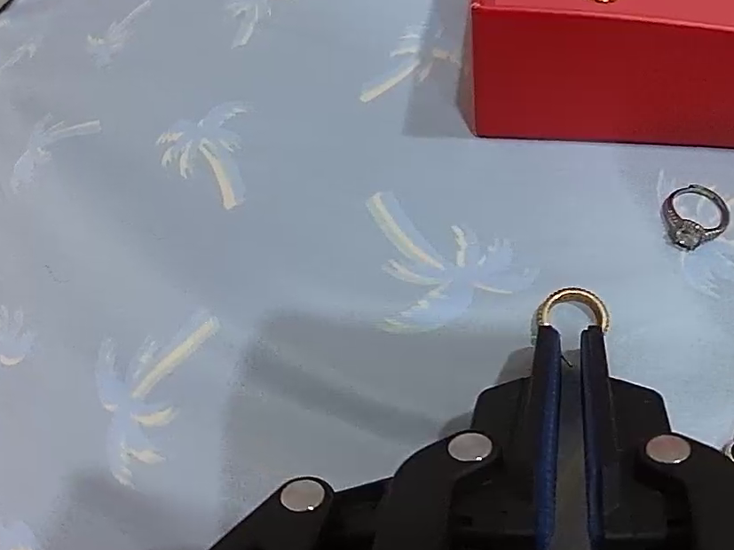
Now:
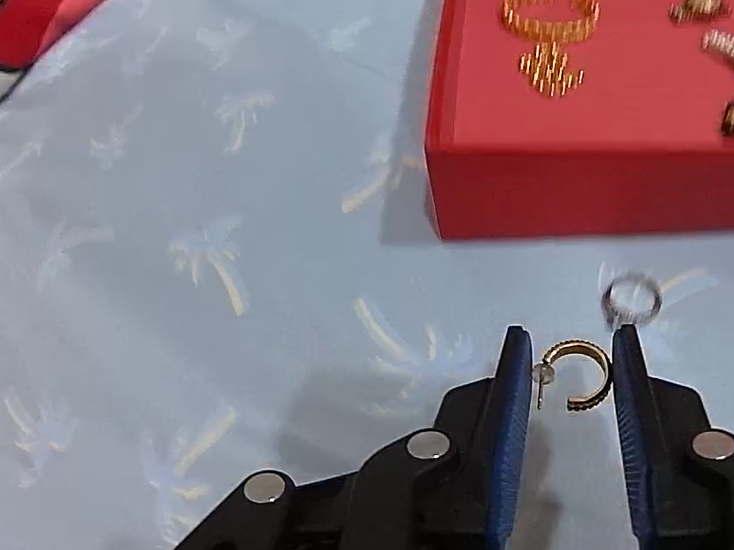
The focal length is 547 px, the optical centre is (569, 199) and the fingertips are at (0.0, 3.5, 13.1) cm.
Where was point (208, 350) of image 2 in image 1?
[190, 250]
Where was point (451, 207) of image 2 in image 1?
[490, 90]
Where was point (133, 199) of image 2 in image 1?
[127, 92]
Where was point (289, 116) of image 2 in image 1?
[309, 12]
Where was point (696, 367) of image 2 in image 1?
out of view
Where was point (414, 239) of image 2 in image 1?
[444, 132]
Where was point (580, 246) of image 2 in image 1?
[632, 151]
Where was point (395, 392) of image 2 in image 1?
[413, 302]
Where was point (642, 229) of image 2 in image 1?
[700, 140]
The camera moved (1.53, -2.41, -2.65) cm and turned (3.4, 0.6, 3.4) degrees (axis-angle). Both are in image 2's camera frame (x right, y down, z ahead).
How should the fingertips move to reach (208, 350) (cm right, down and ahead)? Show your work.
Same point in image 1: (190, 250)
Lens distortion: too large to triangulate
Estimated depth: about 15.8 cm
Right of the camera: about -12.8 cm
Down from the camera: about 5.4 cm
From the fingertips = (right, down, depth) - fingertips = (-12.8, 5.4, 15.8) - (0.0, 3.5, 13.1) = (-12.8, 1.9, 2.7) cm
Would closing now pinch that exact spot? no
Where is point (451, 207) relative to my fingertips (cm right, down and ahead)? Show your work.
Same point in image 1: (490, 90)
Lens distortion: small
Corrected for the turn = (490, 90) rotated by (-3.4, -0.6, -3.4) degrees = (480, 128)
Shift in y = 128 - 207 = -79 px
Pixels from centre = 128 - 199 = -71 px
Depth = (focal length * move down - pixels from centre * move ahead) / shift = (547 * (-2.41) - (-71) * (-2.65)) / (-79) = (-1318.27 - 188.15) / (-79) = -1506.42 / (-79) = 19.1 cm
Right of the camera = (x - centre x) * depth / focal length = (451 - 569) * 19.1 / 547 = -4.1 cm
Down from the camera = (y - centre y) * depth / focal length = (207 - 199) * 19.1 / 547 = 0.3 cm
From the fingertips = (right, down, depth) - fingertips = (-4.1, 0.3, 19.1) - (0.0, 3.5, 13.1) = (-4.1, -3.2, 6.0) cm
Would closing now pinch that exact spot? no
